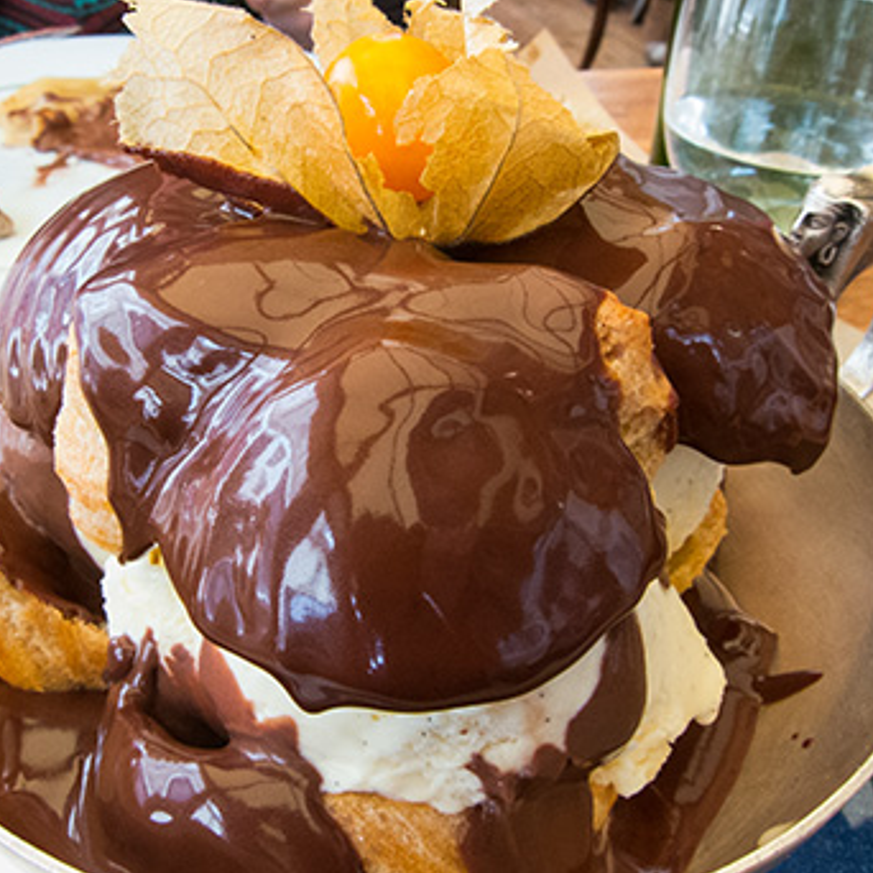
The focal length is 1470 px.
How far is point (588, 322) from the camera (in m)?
0.179
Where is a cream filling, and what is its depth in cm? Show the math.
Location: (468, 728)
Edges: (111, 631), (723, 672)
Span in the image = √((723 − 111)² + (672 − 631)²) = 613 px
Physical span ≈ 7.9 cm
Depth = focal length × physical span / span in the image = 1470 × 7.9 / 613 = 18.9 cm
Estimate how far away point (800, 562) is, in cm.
24.4
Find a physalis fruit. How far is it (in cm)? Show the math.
Location: (381, 103)
Edges: (376, 37), (396, 190)
Span in the image = √((396 − 376)² + (190 − 37)²) = 154 px
Physical span ≈ 2.2 cm
Depth = focal length × physical span / span in the image = 1470 × 2.2 / 154 = 21.0 cm
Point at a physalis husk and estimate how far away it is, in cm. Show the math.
Location: (302, 118)
Edges: (128, 52), (603, 169)
Span in the image = √((603 − 128)² + (169 − 52)²) = 489 px
Physical span ≈ 6.8 cm
Depth = focal length × physical span / span in the image = 1470 × 6.8 / 489 = 20.4 cm
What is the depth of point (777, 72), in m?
0.392
